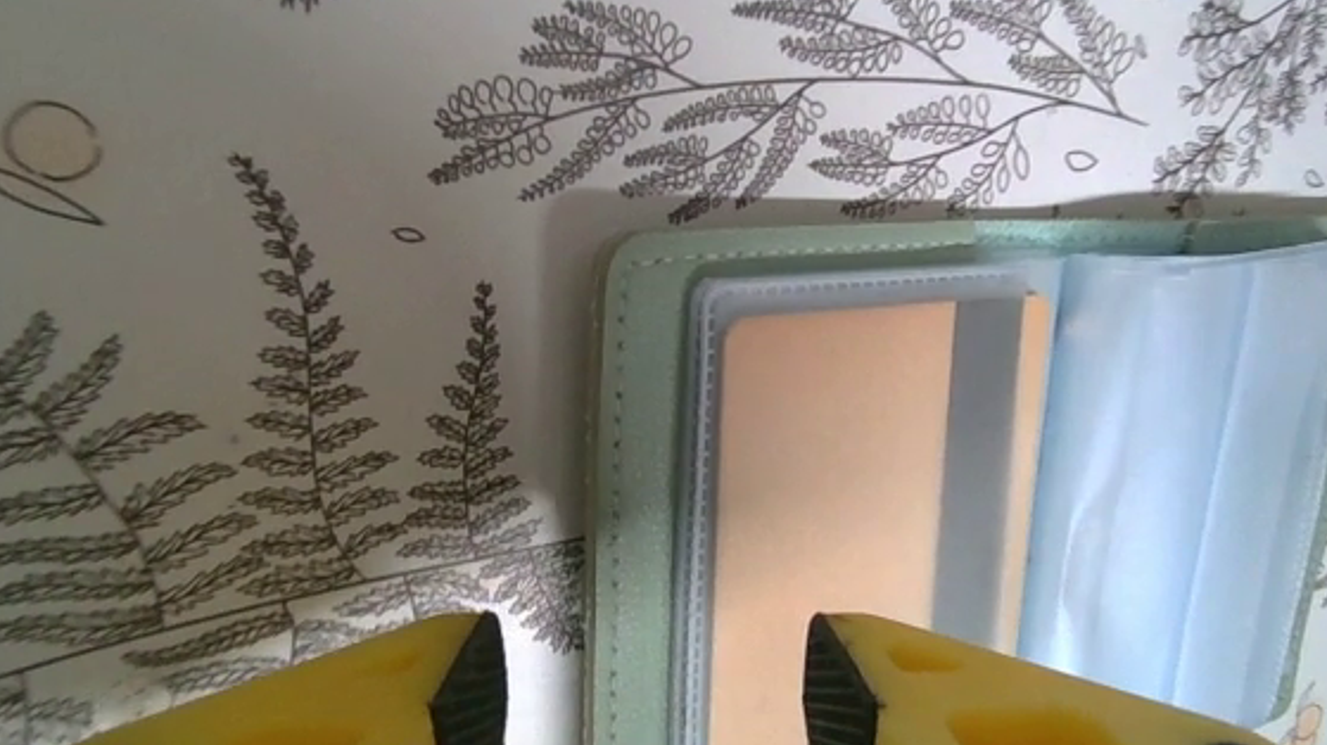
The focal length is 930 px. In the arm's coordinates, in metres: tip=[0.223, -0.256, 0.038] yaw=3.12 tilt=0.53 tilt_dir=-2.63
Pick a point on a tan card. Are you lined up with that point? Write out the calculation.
Tan card: at (834, 554)
Where the gripper would land: (566, 559)
Error right in the picture ≈ 0.036 m
Error up in the picture ≈ -0.004 m
Picture right, in the arm's axes = (cos(yaw), sin(yaw)) = (cos(3.12), sin(3.12)) = (-1.000, 0.022)
Picture up, in the arm's axes = (-sin(yaw), cos(yaw)) = (-0.022, -1.000)
Move = error right × picture right + error up × picture up = 0.036 × (-1.000, 0.022) + (-0.004) × (-0.022, -1.000) = (-0.036, 0.005) m
Target = tip + move = (0.223, -0.256) + (-0.036, 0.005) = (0.187, -0.251) m
Distance to move = √((-0.036)² + 0.005²) = 0.036 m
Lined up (within 0.02 m)? 0.036 ≥ 0.02, so no
